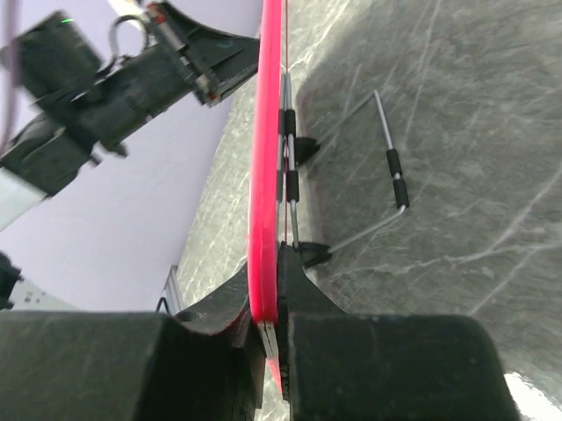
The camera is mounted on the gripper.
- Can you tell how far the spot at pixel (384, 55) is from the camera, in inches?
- 14.6in
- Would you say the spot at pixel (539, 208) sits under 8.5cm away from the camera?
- no
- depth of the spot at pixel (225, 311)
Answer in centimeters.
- 7.8cm
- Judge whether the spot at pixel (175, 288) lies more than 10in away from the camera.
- yes
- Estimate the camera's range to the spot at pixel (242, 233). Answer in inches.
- 22.9in
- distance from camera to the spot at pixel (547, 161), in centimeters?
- 21.2cm
